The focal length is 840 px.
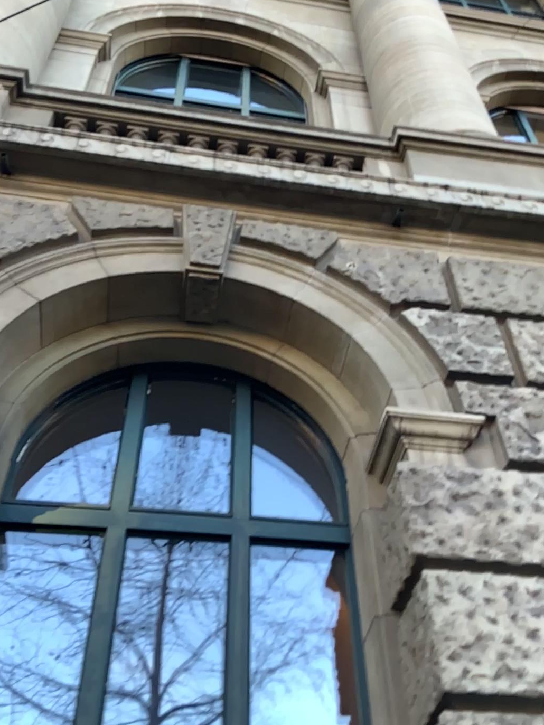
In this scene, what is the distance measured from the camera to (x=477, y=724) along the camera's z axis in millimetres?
2561

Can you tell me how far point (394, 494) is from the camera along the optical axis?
3381 millimetres

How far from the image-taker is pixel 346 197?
4712mm

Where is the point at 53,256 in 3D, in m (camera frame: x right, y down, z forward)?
(-1.04, -0.50, 4.01)

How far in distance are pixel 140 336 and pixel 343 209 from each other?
1370 mm

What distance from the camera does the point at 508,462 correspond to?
3.45 m

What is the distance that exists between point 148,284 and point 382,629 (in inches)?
80.4

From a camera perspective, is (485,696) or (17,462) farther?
(17,462)

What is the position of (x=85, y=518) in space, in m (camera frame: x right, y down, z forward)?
(-0.81, 0.68, 3.68)

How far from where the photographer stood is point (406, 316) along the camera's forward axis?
4071mm

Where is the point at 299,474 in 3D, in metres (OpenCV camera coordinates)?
(0.16, 0.64, 4.77)

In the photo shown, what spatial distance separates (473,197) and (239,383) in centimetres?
169

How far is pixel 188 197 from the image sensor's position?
14.9ft

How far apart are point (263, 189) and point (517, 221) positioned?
4.82 ft

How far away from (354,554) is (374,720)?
2.28 ft

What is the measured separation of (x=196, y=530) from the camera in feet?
12.1

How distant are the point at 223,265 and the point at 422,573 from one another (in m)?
1.91

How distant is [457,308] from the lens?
4168 millimetres

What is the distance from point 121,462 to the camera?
3.85m
